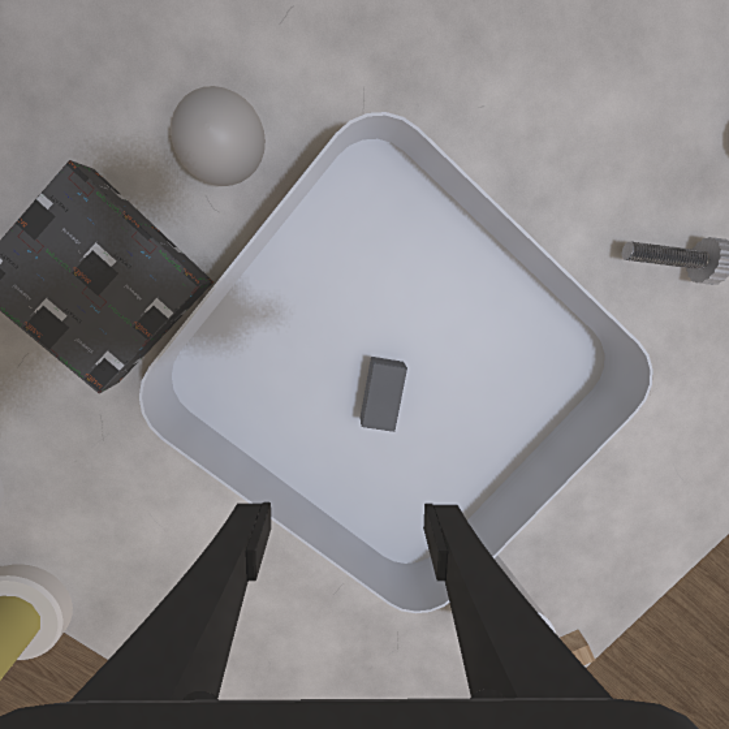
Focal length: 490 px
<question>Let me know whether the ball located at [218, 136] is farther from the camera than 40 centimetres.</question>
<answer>No</answer>
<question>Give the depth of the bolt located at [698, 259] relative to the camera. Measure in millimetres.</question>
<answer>Looking through the camera, the bolt located at [698, 259] is about 408 millimetres away.</answer>
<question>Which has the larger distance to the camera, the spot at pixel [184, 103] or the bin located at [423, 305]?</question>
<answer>Comparing the spot at pixel [184, 103] with the bin located at [423, 305], the object at greater depth is the bin located at [423, 305].</answer>
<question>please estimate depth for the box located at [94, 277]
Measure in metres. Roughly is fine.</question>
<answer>The camera sees the box located at [94, 277] at a depth of 0.37 metres.</answer>
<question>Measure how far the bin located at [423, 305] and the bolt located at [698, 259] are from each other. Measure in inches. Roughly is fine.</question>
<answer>The bolt located at [698, 259] lies at a distance from the bin located at [423, 305] of about 9 inches.</answer>
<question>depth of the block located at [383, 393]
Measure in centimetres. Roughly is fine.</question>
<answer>The block located at [383, 393] sits 41 centimetres from the camera.</answer>
